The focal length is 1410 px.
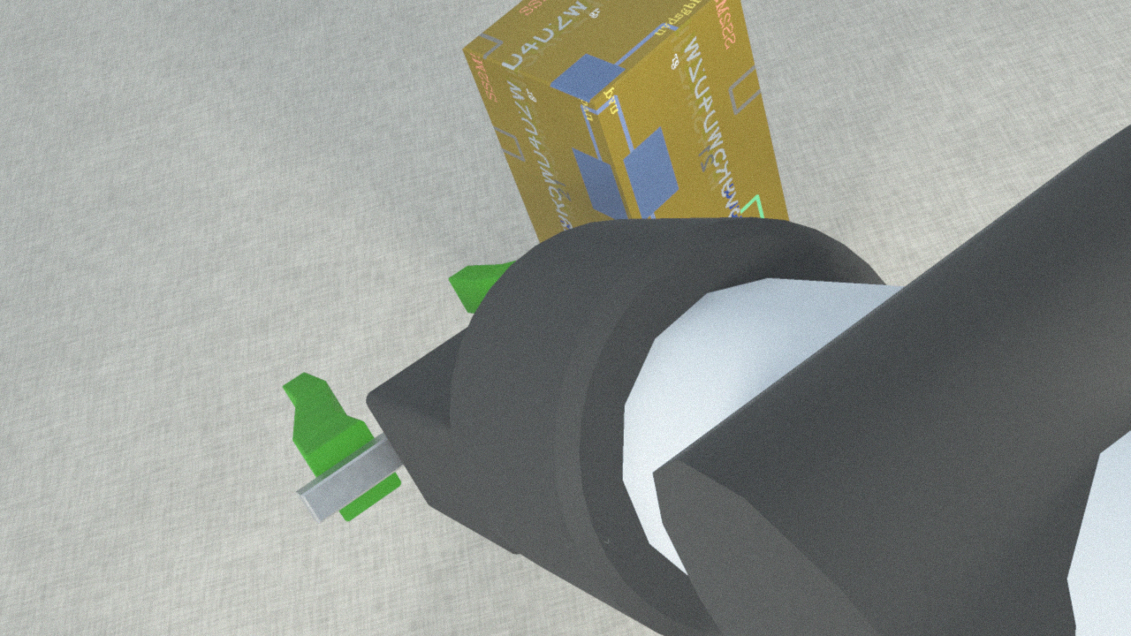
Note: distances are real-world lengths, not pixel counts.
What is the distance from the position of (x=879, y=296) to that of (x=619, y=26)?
11.78 inches

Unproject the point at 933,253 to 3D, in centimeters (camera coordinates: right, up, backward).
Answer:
(16.3, 2.9, -62.4)

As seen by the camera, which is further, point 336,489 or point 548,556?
point 336,489

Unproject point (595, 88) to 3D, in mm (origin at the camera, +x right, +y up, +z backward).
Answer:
(10, 75, -458)

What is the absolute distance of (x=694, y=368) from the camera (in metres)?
0.211

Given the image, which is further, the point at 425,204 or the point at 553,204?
the point at 425,204

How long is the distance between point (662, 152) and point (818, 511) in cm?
35.4

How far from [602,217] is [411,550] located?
17.7 centimetres

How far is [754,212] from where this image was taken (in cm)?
53.9

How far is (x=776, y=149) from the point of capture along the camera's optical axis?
0.700 m

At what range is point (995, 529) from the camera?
0.447 feet

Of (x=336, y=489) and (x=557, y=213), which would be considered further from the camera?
(x=557, y=213)

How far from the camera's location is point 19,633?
24.40 inches

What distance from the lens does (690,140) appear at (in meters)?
0.495

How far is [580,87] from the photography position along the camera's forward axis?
0.461 meters

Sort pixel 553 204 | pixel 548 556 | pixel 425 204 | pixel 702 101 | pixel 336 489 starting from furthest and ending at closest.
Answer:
pixel 425 204
pixel 553 204
pixel 702 101
pixel 336 489
pixel 548 556

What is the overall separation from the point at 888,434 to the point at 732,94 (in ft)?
1.211

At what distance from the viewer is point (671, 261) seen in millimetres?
227

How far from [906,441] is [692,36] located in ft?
1.139

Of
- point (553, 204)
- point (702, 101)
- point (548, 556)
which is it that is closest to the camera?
point (548, 556)

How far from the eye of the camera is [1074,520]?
0.448ft

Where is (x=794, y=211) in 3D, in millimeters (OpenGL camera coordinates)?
(109, 50, -666)

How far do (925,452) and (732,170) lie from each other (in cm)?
38.3
